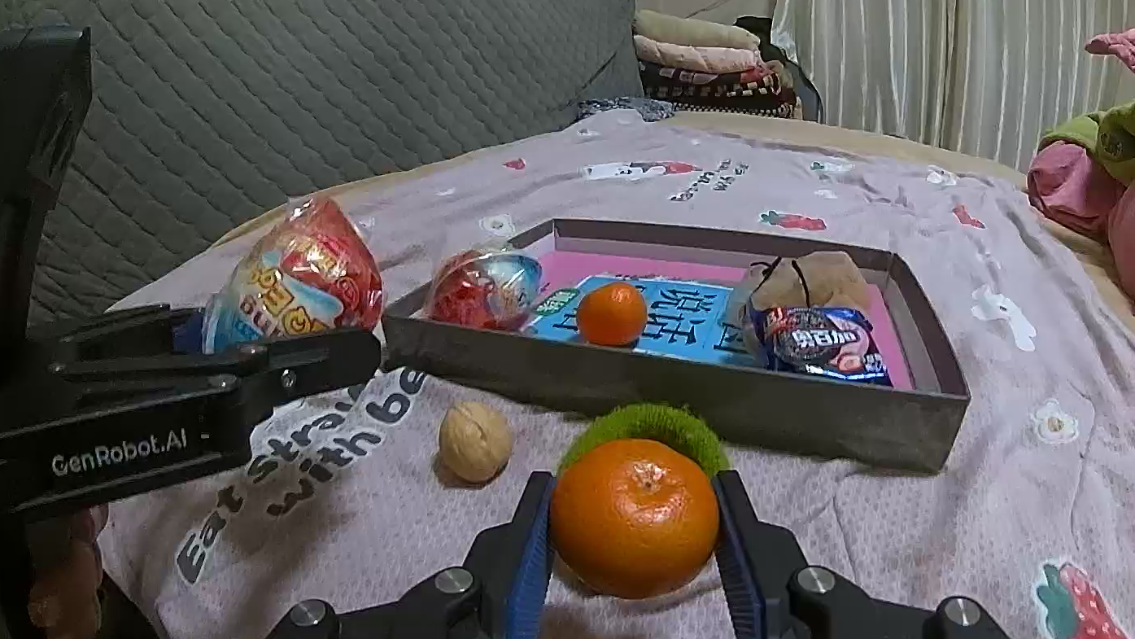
Is the gripper opening of 0.6 in too narrow to fit around the walnut?
Yes.

To get the beige pouch over to the mandarin, would it have to go right or left in the image?
Left.

Which way in the image, up or down, should the robot move the walnut to put it at the beige pouch?
Up.

